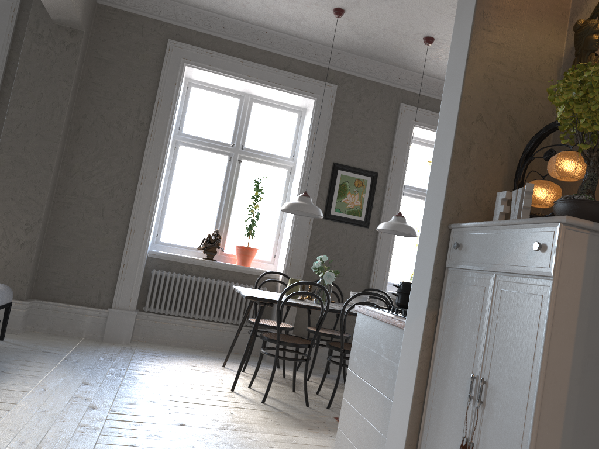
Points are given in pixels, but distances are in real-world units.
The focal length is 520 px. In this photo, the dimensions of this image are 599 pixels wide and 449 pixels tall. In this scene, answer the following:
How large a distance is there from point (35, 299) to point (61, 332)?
14.8 inches

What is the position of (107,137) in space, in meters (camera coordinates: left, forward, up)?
(2.04, 4.94, 0.83)

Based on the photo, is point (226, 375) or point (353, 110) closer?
point (226, 375)

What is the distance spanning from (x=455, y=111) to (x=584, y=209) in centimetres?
76

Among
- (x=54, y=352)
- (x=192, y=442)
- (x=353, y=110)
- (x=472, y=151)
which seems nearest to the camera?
(x=472, y=151)

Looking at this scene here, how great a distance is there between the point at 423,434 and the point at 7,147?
169 inches

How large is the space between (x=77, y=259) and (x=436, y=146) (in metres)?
3.84

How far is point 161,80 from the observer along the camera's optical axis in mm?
5053

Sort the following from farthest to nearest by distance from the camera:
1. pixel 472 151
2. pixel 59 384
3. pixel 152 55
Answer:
pixel 152 55
pixel 59 384
pixel 472 151

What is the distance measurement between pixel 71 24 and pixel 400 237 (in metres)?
6.86

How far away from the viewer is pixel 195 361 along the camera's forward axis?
469cm

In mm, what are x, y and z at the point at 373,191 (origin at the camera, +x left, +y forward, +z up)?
(-560, 5617, 358)

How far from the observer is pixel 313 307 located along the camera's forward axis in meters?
4.04

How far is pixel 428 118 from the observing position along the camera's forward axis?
5808 mm

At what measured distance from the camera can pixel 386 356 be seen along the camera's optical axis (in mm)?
2468

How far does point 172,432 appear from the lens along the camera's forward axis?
2.82m

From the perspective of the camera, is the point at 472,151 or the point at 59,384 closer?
the point at 472,151

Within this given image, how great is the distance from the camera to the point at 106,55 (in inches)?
195

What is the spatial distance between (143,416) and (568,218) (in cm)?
258

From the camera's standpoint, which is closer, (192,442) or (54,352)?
(192,442)

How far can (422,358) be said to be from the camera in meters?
2.05

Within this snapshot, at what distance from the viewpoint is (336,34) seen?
5085 millimetres

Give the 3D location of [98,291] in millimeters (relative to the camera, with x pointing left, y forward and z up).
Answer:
(2099, 4870, -630)
